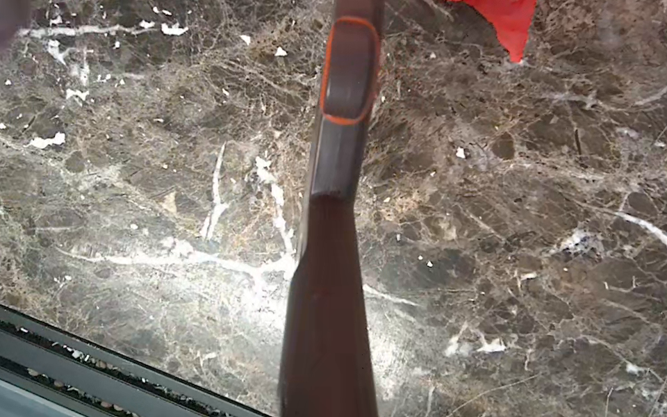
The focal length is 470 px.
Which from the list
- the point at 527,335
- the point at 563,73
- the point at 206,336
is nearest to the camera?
the point at 563,73

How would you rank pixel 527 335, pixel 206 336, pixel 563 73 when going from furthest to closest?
pixel 206 336
pixel 527 335
pixel 563 73

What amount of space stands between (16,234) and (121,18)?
0.622 feet

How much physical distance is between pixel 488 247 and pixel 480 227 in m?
0.014

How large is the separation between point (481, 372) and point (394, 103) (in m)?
0.195

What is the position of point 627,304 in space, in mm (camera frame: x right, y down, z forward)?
(206, 62, 334)

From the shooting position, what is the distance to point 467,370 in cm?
35.3

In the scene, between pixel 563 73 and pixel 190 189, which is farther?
pixel 190 189

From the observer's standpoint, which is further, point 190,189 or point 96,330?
point 96,330

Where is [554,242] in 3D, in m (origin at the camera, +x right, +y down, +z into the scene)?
(0.156, 0.022, 0.335)

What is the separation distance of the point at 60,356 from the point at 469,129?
0.372 metres

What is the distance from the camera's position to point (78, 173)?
0.375 metres

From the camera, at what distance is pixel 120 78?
361 mm

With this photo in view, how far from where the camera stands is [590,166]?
1.072ft

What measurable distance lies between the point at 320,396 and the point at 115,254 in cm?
33.5

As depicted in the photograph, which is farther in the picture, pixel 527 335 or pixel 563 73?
pixel 527 335

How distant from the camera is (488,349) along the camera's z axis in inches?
13.76

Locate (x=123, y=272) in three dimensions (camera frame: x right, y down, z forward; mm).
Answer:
(-170, 48, 379)

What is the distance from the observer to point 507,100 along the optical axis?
328 millimetres

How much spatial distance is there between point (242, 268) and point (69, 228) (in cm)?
14.9

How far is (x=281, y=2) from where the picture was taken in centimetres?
34.0

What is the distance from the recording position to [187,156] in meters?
0.362

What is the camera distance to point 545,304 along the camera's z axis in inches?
13.42
